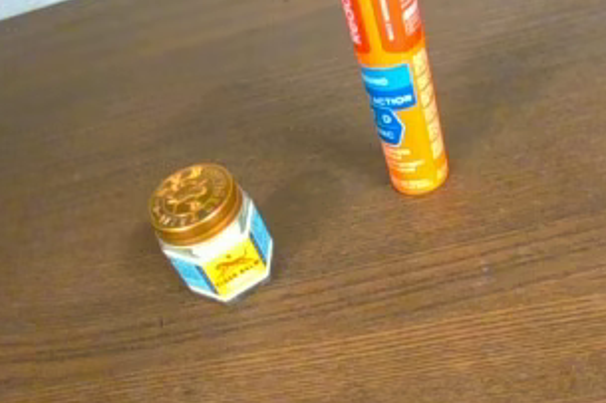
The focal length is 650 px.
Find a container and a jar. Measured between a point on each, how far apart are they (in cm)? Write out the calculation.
Container: at (408, 118), depth ≈ 27.3 cm
Jar: at (205, 217), depth ≈ 26.1 cm
Gap across the image ≈ 9.4 cm
Depth gap = 27.3 − 26.1 = 1.2 cm
Total distance = √(gap across the image² + depth gap²) = √(9.4² + 1.2²) = 9.5 cm
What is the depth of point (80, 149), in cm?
41.1
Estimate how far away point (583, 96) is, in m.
0.32
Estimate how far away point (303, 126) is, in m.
0.36
